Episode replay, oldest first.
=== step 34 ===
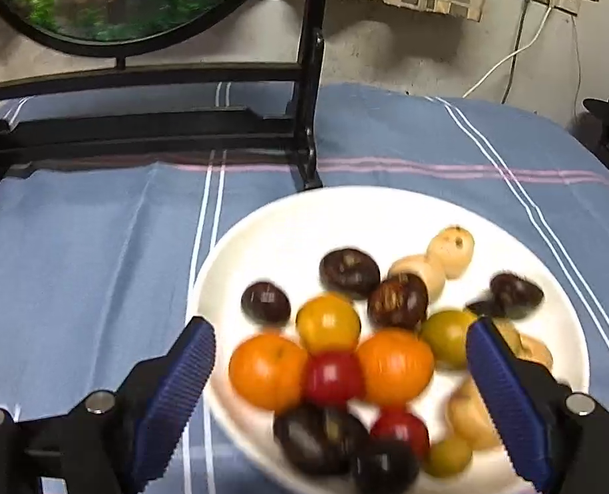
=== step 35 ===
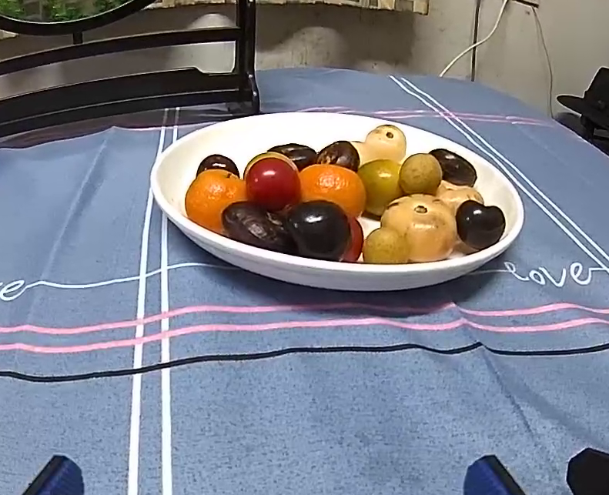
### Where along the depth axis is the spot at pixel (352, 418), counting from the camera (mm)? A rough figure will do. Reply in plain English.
The distance between the camera and the spot at pixel (352, 418) comes out to 186 mm.

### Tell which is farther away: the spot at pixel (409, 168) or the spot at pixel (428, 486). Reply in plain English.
Comparing the spot at pixel (409, 168) with the spot at pixel (428, 486), the object at greater depth is the spot at pixel (409, 168).

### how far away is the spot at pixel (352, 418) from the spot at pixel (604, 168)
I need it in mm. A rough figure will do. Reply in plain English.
The segment joining the spot at pixel (604, 168) and the spot at pixel (352, 418) has a length of 458 mm.

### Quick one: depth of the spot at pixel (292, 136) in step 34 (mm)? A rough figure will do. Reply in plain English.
The distance between the camera and the spot at pixel (292, 136) in step 34 comes out to 378 mm.

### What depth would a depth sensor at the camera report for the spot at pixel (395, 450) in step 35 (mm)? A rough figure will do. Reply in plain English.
From the lens, the spot at pixel (395, 450) in step 35 is about 174 mm away.

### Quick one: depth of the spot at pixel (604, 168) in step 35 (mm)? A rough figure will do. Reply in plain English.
The camera sees the spot at pixel (604, 168) in step 35 at a depth of 461 mm.

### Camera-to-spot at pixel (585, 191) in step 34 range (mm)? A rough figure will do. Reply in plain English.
Measured from the camera, the spot at pixel (585, 191) in step 34 is 393 mm away.

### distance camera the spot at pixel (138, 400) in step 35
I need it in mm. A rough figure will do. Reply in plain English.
The picture puts the spot at pixel (138, 400) in step 35 at a depth of 186 mm.

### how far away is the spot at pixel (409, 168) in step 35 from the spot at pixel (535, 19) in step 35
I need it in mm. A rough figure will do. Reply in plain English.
The distance of the spot at pixel (535, 19) in step 35 from the spot at pixel (409, 168) in step 35 is about 1206 mm.

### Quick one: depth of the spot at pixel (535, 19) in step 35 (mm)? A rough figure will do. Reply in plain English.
The picture puts the spot at pixel (535, 19) in step 35 at a depth of 1127 mm.

